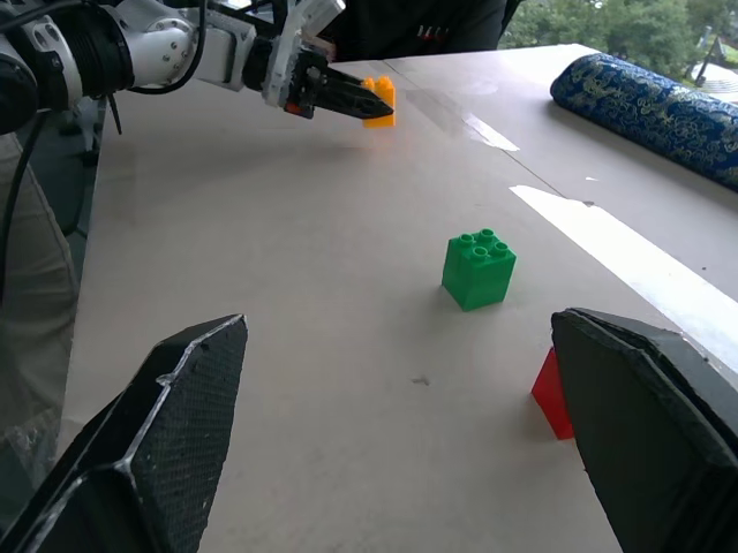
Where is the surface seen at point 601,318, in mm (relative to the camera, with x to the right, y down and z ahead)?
(46, 8, 87)

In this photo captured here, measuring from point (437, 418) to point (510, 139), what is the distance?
35.4cm

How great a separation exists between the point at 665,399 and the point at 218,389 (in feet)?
0.239

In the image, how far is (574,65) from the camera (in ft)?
1.781

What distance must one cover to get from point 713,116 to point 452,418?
400mm

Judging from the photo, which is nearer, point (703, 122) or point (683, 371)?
point (683, 371)

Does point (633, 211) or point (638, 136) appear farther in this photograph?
point (638, 136)

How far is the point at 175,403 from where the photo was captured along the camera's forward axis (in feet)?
0.221

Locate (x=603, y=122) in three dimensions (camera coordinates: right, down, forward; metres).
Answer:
(0.272, -0.173, 0.511)

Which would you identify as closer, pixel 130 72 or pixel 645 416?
pixel 645 416

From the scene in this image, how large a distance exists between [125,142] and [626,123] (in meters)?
0.518

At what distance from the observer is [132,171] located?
400 millimetres

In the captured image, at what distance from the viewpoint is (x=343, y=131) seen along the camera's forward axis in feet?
1.572

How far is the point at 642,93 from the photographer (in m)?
0.473

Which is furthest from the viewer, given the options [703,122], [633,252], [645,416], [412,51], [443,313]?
[412,51]

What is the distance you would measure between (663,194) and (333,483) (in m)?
0.385

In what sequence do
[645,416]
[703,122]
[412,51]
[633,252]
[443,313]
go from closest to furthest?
[645,416] < [443,313] < [633,252] < [703,122] < [412,51]

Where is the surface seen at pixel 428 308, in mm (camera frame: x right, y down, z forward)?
(41, 21, 290)

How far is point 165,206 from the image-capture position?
0.362 meters

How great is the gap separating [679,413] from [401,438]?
173 millimetres

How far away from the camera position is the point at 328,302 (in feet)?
0.956

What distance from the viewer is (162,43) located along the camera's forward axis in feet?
1.157

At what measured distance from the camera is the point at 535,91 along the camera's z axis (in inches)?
23.49
